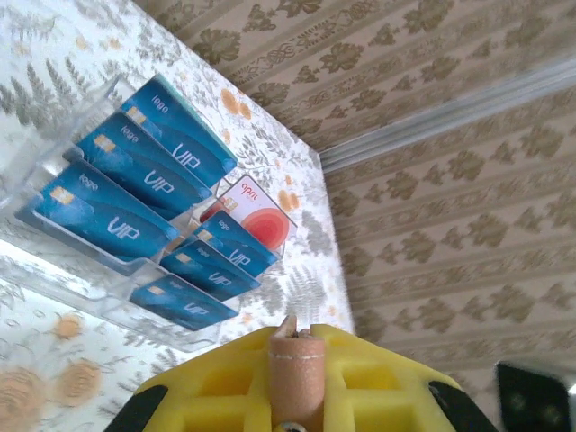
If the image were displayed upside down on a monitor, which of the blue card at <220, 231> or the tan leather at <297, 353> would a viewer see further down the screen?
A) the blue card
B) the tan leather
A
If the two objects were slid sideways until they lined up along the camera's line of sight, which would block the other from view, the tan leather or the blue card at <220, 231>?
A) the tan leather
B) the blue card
A
